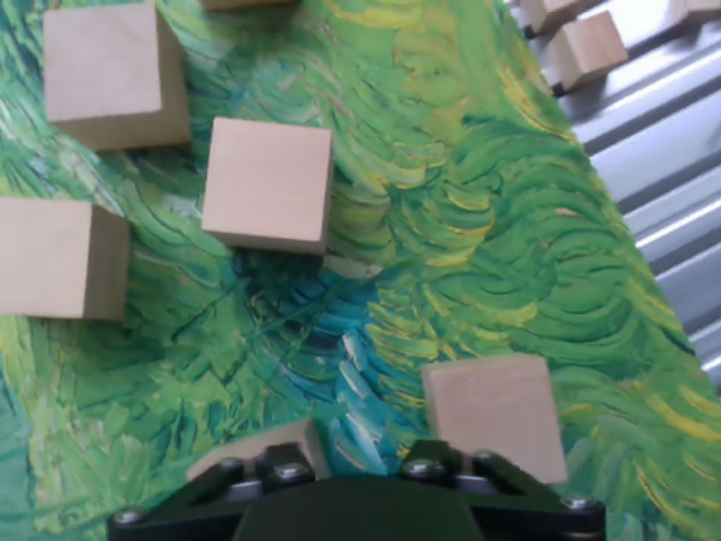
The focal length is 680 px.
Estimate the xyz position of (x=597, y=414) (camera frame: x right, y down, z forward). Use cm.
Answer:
(13.5, 8.2, 38.8)

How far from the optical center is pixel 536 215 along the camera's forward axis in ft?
1.310

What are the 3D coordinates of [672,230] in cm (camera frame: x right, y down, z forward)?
(18.4, -2.4, 40.1)

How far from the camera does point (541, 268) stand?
39.6 cm

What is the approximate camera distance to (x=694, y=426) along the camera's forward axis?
0.388 metres

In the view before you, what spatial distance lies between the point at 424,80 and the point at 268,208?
137mm

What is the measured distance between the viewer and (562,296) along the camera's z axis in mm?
395

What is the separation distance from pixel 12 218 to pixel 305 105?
0.171 meters

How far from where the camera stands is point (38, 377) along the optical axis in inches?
15.29

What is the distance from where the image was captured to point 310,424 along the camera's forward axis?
0.365m

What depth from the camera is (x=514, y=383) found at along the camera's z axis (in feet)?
1.081

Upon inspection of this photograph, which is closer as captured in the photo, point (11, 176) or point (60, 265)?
point (60, 265)

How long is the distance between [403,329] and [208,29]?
215mm

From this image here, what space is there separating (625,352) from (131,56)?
0.315m

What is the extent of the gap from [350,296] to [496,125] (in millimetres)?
135

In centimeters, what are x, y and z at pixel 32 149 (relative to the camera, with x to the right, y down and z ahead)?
(-19.2, -7.1, 40.1)

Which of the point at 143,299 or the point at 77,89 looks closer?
the point at 77,89

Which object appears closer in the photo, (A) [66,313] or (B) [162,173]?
(A) [66,313]

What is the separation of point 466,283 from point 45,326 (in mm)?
243

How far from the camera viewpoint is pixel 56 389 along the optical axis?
0.387 m

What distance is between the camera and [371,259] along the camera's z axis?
39.6 centimetres
